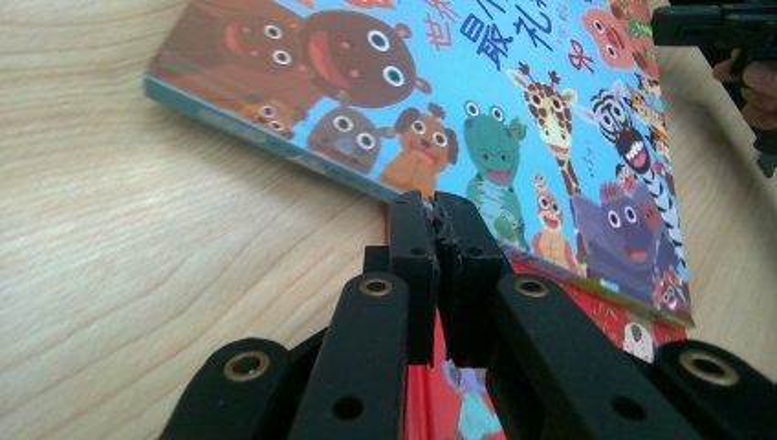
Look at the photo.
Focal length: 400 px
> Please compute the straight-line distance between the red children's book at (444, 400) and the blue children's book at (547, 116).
143 mm
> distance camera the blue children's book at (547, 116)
Approximately 197 mm.
